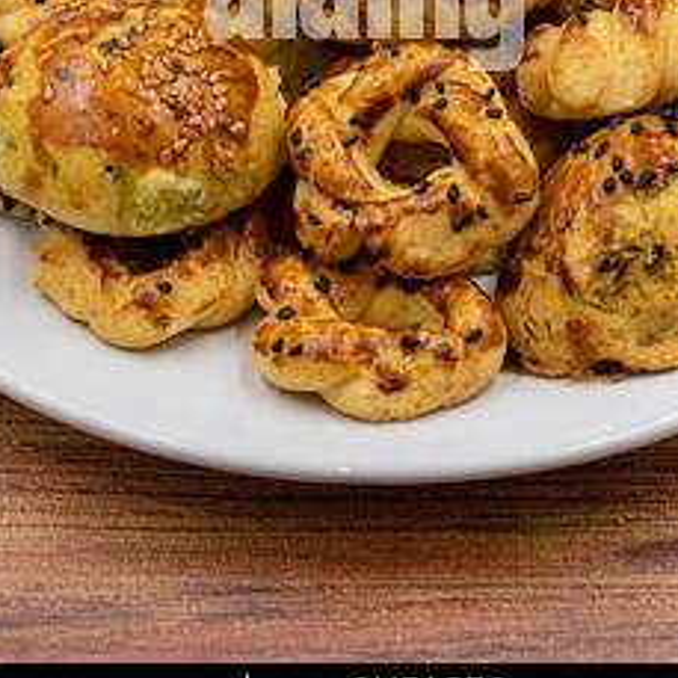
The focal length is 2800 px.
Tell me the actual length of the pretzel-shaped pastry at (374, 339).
roughly 4.8 cm
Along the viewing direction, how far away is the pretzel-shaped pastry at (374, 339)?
roughly 55.1 cm
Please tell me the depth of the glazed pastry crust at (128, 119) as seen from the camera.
roughly 56.9 cm
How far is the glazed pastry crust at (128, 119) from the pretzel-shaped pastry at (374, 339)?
roughly 6.8 cm
